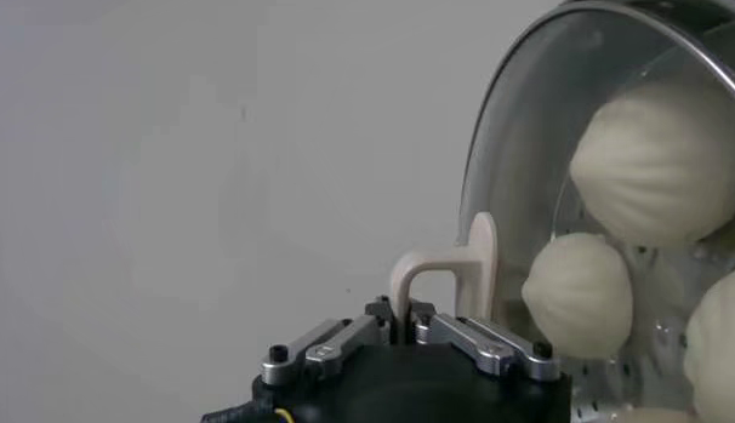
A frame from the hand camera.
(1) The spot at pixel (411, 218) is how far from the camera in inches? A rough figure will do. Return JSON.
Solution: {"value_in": 20}
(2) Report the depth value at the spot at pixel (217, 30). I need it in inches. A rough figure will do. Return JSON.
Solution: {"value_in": 19}
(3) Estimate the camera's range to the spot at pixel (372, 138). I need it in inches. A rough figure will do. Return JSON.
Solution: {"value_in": 20}
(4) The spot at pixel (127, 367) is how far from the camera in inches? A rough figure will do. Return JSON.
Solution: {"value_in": 22}
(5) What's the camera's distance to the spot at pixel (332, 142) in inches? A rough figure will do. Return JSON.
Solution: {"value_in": 20}
